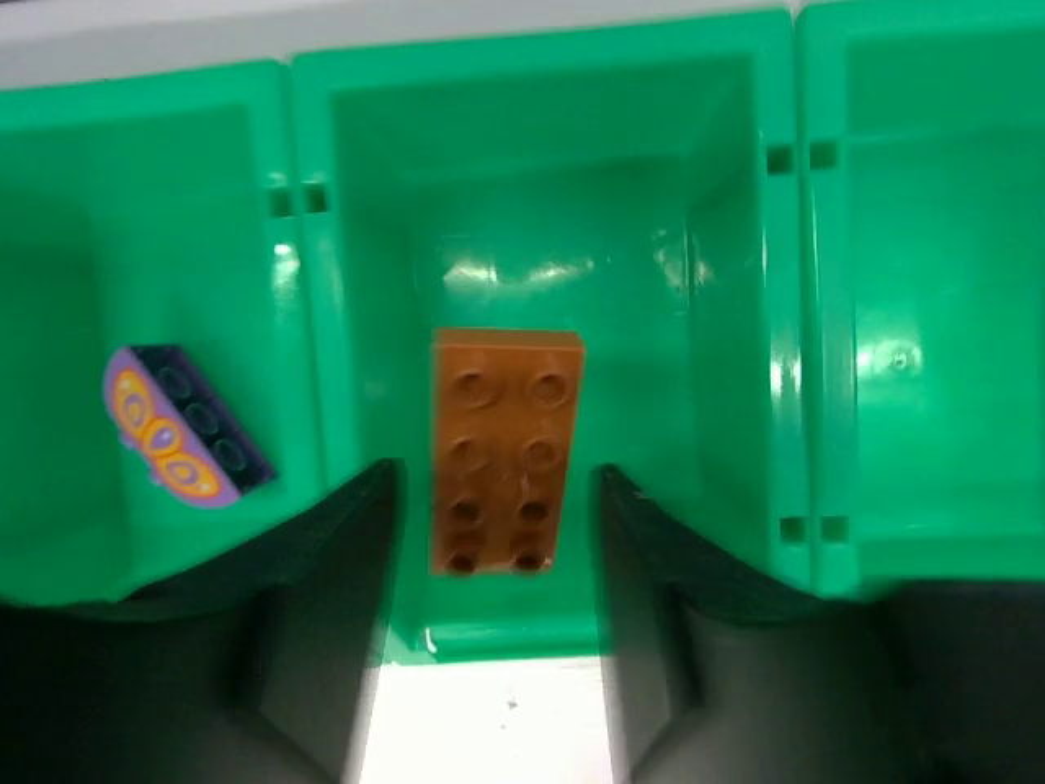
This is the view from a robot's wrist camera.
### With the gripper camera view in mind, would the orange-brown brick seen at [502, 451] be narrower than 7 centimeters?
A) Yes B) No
A

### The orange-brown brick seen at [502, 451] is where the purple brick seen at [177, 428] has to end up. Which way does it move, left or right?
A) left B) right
B

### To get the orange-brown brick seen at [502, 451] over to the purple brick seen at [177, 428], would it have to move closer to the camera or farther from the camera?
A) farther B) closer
A

